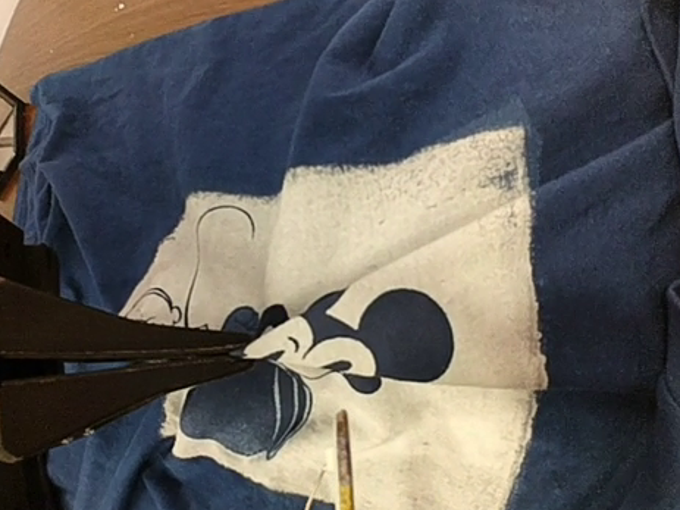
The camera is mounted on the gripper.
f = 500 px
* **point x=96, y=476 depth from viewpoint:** 24.0 centimeters
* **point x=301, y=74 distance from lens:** 22.4 centimeters
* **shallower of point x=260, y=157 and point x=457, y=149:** point x=457, y=149
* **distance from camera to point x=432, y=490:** 16.0 centimeters
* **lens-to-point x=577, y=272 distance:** 14.3 centimeters
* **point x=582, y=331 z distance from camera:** 14.1 centimeters
